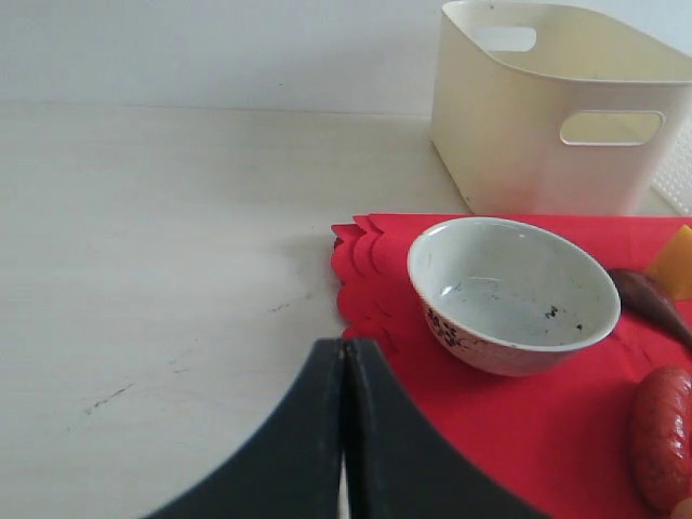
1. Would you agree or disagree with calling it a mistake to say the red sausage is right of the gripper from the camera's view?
Disagree
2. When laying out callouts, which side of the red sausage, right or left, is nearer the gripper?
Left
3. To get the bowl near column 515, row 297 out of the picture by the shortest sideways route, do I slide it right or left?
Right
